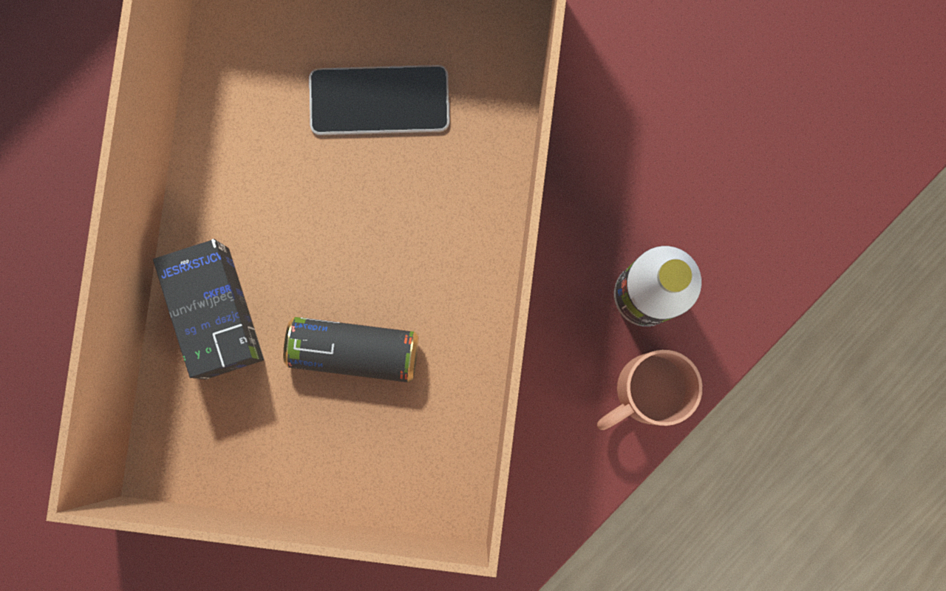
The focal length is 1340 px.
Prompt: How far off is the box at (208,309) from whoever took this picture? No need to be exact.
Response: around 1.3 metres

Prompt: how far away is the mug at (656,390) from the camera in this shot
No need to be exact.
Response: around 1.4 metres

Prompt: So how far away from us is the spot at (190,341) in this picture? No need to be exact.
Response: around 1.3 metres

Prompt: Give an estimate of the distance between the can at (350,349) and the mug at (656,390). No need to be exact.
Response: around 0.3 metres

